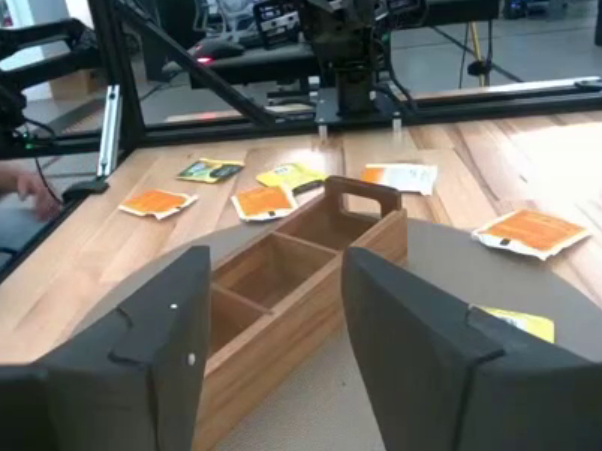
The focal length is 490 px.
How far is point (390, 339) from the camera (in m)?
0.082
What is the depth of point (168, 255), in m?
0.469
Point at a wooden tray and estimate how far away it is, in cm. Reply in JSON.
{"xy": [267, 351], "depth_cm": 28.8}
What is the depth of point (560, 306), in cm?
33.0
